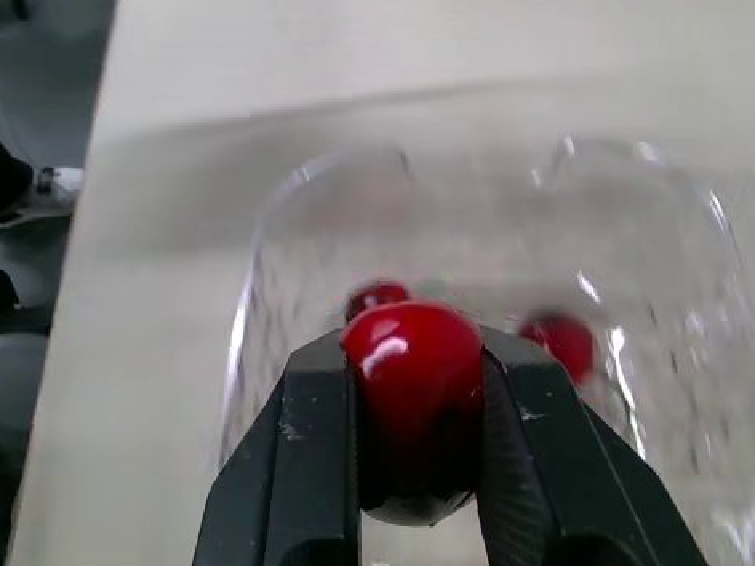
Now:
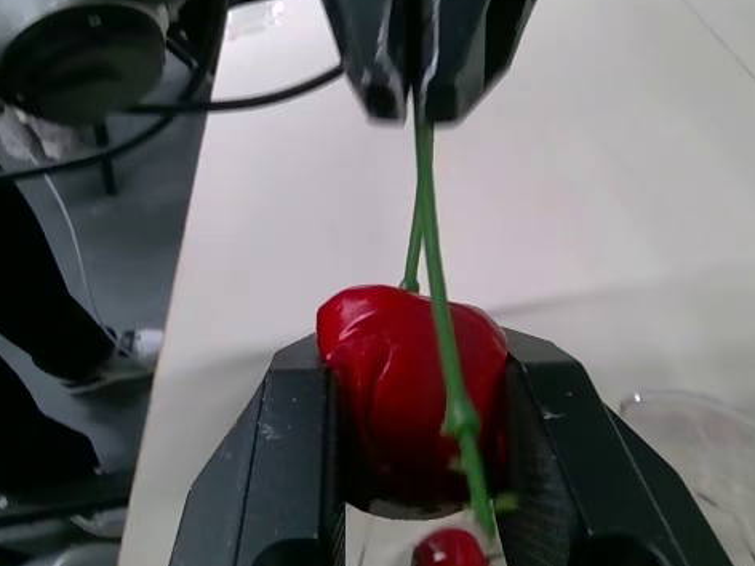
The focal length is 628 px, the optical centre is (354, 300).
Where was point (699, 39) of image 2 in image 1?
out of view
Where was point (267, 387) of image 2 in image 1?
on the gripper
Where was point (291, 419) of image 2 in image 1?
on the gripper
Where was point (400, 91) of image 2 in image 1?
moved
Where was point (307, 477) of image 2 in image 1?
on the gripper
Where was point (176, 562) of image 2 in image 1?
on the gripper
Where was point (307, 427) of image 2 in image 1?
on the gripper
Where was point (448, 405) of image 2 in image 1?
moved
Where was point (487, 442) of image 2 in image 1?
on the gripper
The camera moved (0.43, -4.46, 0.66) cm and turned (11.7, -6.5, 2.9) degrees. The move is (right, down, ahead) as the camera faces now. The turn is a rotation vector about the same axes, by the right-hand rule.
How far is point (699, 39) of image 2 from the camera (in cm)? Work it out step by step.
Same point in image 1: out of view, so can't triangulate
Depth by eye ≈ 44.7 cm
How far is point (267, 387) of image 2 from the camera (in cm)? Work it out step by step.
Same point in image 1: it moves with the camera, so can't triangulate
Depth by eye ≈ 7.6 cm
